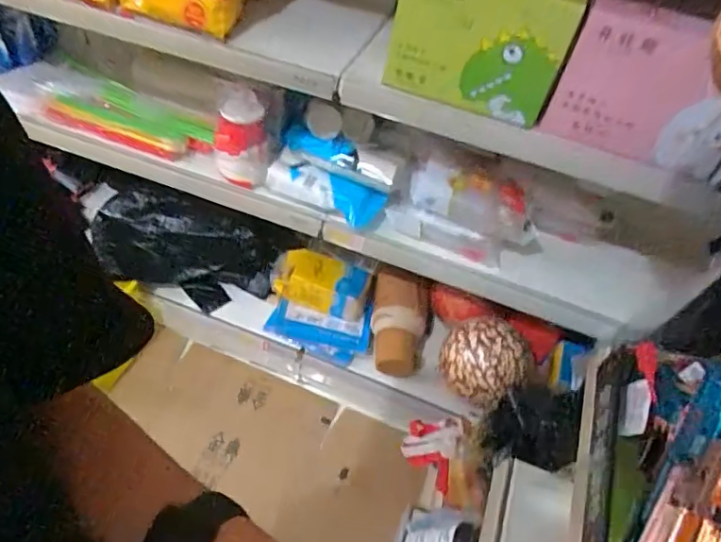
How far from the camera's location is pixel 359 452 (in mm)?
1476

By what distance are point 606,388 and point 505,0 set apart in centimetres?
57.6

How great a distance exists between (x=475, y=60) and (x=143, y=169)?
81.3 centimetres

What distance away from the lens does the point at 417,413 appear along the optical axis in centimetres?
145.4

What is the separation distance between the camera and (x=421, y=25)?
93.3 cm

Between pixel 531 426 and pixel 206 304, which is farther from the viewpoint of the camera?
pixel 206 304

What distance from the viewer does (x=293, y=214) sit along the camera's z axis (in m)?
1.26

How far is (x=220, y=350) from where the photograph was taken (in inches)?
64.47

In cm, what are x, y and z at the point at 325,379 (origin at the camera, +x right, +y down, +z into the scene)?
(-10.5, 31.8, 157.5)

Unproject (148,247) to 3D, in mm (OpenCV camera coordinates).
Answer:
(-625, -67, 1570)

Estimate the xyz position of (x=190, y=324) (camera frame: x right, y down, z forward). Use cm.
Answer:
(-51.7, 16.2, 160.9)

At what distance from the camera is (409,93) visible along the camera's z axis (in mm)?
974

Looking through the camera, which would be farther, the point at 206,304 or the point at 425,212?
the point at 206,304

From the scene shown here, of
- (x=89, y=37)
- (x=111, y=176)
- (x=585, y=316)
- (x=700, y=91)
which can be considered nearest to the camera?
(x=700, y=91)

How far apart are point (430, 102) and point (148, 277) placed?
99.7 cm

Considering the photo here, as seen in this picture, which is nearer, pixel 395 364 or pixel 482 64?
pixel 482 64

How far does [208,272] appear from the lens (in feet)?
5.17

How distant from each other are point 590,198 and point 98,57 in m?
1.23

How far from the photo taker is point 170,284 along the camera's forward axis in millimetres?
1538

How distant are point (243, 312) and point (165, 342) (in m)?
0.32

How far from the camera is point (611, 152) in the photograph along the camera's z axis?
36.67 inches

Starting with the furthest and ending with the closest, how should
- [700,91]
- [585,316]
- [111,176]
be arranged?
1. [111,176]
2. [585,316]
3. [700,91]

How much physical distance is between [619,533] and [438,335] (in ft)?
3.04
